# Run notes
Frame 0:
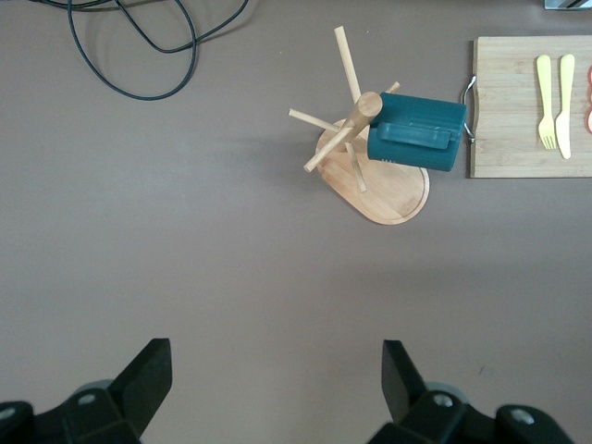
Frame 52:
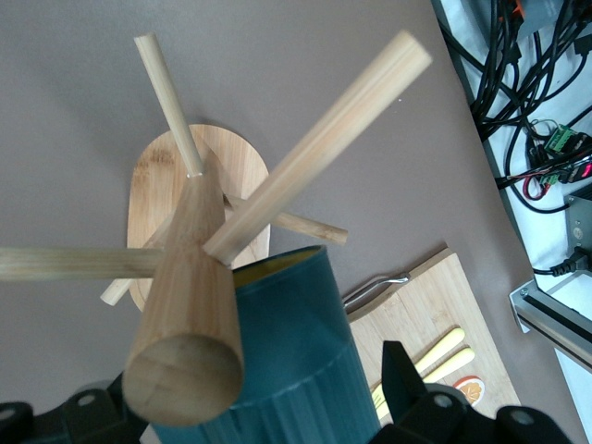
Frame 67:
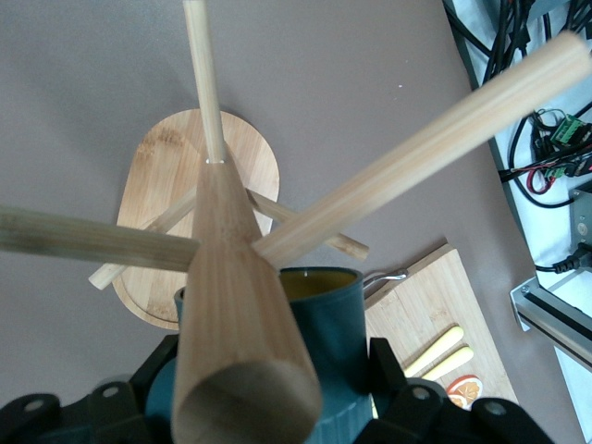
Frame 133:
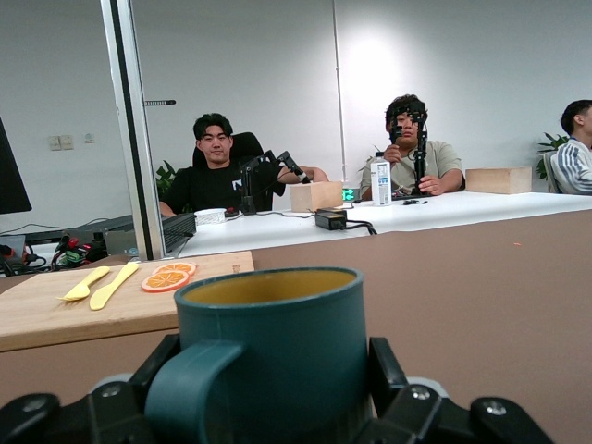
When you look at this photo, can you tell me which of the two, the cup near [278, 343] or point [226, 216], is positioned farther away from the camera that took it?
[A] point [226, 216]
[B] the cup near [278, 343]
[A] point [226, 216]

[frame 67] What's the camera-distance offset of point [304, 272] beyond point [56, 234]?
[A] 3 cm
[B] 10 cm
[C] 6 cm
[B] 10 cm

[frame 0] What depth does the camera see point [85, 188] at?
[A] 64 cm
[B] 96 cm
[A] 64 cm

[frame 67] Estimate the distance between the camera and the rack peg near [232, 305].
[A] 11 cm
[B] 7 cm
[B] 7 cm

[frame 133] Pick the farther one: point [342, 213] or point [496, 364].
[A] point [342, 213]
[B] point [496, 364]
[A] point [342, 213]

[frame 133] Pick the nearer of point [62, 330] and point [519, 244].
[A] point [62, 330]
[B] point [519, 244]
[A] point [62, 330]

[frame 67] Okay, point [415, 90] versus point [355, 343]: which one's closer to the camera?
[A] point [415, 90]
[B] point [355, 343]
[B] point [355, 343]

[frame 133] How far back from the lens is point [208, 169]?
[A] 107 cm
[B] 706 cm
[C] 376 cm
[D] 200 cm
[D] 200 cm

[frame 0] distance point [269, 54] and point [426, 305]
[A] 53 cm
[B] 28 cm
[A] 53 cm

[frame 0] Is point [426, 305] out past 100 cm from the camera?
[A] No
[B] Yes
[A] No

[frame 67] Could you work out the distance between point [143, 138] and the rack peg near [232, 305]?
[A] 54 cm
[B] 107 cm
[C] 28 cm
[C] 28 cm

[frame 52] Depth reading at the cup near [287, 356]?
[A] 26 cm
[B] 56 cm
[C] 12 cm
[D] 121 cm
[C] 12 cm

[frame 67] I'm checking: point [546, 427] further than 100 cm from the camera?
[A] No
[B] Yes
[A] No

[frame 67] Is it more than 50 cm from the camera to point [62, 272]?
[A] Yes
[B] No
[B] No

